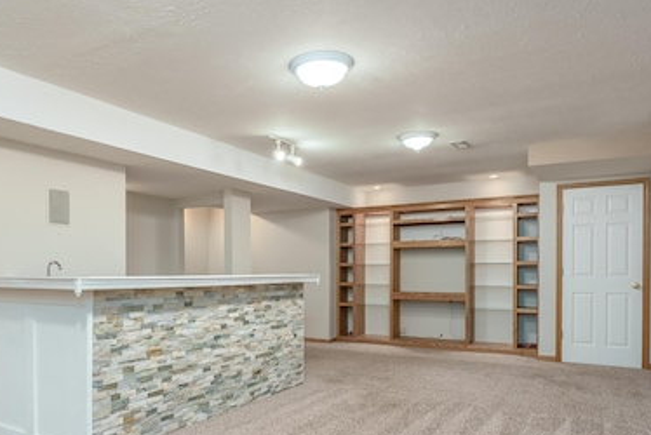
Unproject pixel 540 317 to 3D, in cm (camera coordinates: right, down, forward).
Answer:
(251, 122, 648)

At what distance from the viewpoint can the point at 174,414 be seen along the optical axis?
10.5ft

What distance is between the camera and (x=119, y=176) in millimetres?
4524

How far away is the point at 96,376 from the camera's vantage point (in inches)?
105

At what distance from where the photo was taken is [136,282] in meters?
2.82

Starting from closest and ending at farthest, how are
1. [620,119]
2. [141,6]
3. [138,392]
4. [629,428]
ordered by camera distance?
[141,6] < [138,392] < [629,428] < [620,119]

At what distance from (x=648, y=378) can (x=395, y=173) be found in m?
3.46

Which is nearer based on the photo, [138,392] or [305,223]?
[138,392]

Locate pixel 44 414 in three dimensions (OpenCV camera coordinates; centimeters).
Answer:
(-168, 118, 279)

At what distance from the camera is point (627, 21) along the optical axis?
9.77 feet

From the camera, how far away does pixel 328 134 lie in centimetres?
494

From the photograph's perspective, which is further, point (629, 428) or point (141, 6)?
point (629, 428)

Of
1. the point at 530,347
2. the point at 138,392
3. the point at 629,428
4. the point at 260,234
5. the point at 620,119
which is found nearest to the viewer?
the point at 138,392

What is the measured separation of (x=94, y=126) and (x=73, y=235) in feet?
3.08

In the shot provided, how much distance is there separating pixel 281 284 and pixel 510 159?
322cm

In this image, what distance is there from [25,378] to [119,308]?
0.80 meters

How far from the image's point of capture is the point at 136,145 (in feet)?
13.3

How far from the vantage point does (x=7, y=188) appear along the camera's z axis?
11.5ft

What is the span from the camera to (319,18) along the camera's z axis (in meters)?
2.72

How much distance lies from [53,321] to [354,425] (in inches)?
82.5

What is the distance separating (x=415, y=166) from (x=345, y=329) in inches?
114

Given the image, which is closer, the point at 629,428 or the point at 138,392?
the point at 138,392

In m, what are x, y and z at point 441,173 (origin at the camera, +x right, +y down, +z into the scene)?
(1.42, -0.53, 6.97)
